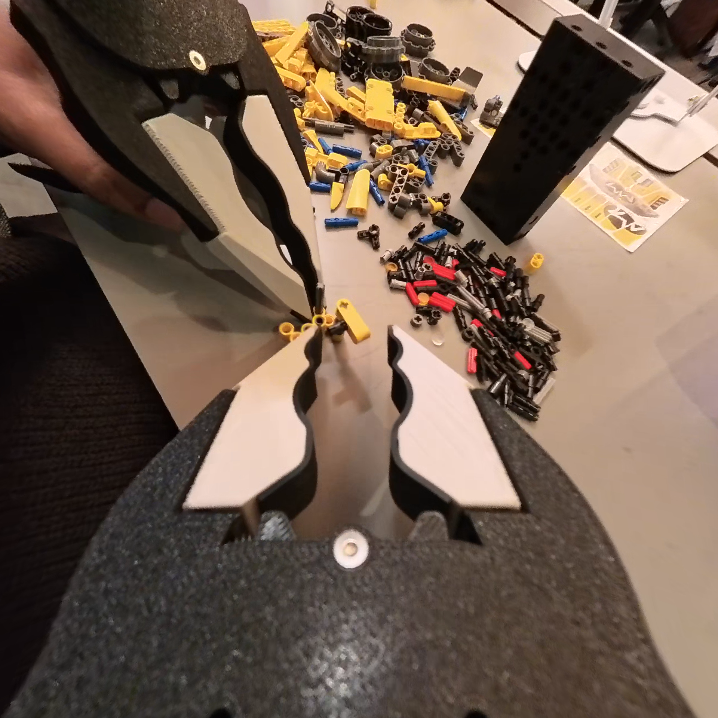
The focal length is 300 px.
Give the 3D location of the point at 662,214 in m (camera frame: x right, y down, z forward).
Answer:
(0.286, -0.136, 0.284)

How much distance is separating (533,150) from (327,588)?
244 mm

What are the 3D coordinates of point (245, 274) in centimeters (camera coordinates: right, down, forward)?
(-5.4, -4.0, 14.2)

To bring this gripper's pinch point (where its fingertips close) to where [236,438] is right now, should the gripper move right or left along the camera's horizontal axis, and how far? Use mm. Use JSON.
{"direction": "left", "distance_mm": 32}

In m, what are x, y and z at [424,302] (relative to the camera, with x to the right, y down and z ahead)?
(0.043, -0.037, 0.196)

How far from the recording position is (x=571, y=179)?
0.632 feet

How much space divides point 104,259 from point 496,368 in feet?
0.784

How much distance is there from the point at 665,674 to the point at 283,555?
5.8cm

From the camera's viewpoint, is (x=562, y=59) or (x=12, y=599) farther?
(x=562, y=59)

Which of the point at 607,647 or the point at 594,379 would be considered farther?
the point at 594,379

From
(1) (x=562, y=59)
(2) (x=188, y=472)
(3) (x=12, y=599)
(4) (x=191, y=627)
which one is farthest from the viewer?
(1) (x=562, y=59)

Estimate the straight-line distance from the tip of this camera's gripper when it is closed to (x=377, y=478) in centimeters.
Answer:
7.5

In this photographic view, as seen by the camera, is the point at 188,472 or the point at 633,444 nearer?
the point at 188,472

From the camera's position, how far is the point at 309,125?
0.250 metres

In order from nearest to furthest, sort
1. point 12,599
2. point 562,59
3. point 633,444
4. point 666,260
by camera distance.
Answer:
point 12,599, point 562,59, point 633,444, point 666,260

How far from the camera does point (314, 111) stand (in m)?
0.256

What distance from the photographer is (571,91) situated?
16.0 cm

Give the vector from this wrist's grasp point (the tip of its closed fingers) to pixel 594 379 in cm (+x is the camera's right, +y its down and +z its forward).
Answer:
(15.3, 2.8, 4.3)

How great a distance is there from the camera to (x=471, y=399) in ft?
0.299

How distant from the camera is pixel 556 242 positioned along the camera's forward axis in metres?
0.244

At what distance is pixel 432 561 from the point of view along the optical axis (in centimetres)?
5.1

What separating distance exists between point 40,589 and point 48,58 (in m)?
0.179

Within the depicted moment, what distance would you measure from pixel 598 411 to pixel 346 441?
0.158 m

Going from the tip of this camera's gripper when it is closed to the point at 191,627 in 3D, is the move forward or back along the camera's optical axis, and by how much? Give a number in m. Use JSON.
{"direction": "back", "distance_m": 0.109}

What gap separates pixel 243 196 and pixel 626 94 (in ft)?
0.637

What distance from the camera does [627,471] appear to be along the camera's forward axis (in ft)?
0.569

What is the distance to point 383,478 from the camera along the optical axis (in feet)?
0.496
